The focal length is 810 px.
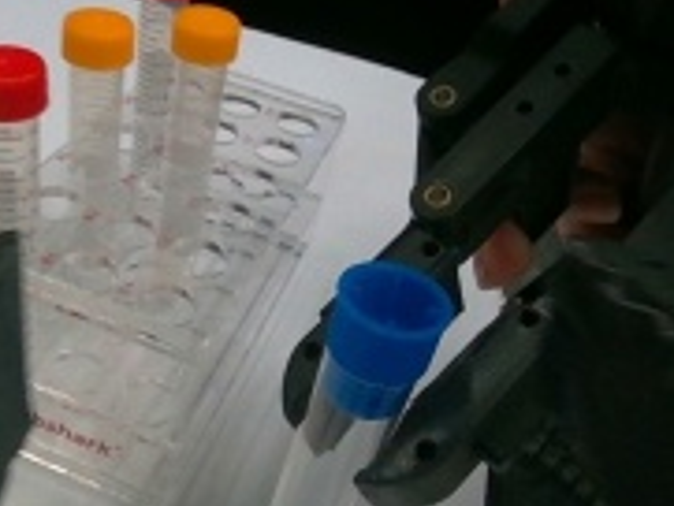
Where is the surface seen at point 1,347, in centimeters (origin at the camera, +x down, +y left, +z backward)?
(1.1, 3.7, -8.5)

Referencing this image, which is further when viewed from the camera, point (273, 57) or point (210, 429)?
point (273, 57)

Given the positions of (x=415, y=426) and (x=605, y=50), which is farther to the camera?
(x=605, y=50)

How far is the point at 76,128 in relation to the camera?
242 millimetres

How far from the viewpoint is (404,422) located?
132 millimetres

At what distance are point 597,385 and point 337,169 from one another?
13.61 inches

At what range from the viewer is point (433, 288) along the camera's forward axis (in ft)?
0.405

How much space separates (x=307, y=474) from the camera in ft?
0.455

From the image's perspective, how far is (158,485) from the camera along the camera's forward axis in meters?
0.244

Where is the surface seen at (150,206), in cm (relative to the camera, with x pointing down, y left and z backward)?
(-1.5, 5.9, -25.1)

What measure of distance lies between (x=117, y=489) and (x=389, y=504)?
0.139 meters

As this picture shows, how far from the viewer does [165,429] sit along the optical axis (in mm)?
231

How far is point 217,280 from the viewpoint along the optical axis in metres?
0.233

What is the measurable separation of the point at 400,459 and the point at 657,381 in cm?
5.7

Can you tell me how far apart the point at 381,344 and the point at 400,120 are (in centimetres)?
38.5

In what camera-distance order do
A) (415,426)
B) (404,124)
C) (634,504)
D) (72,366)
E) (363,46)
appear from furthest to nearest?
(363,46) > (404,124) > (72,366) > (415,426) > (634,504)

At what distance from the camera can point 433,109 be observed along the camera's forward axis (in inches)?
6.43
